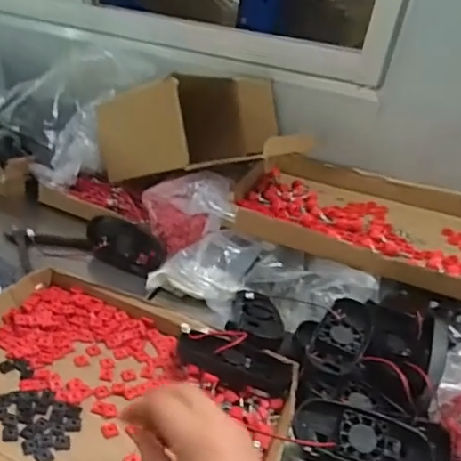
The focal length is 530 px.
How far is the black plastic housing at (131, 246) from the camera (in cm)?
70.5
